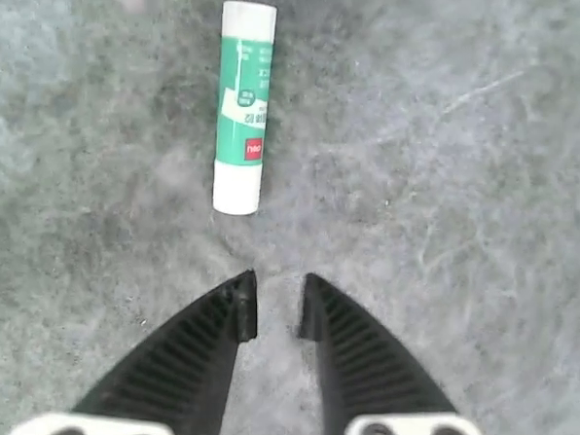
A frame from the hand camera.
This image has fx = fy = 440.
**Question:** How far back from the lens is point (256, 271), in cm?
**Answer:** 21.2 cm

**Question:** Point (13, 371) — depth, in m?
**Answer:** 0.225 m

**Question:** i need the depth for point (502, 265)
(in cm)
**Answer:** 21.6 cm

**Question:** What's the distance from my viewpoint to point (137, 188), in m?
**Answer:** 0.205 m

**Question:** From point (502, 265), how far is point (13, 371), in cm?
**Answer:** 25.2 cm

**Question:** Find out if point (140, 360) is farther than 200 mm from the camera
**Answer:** no

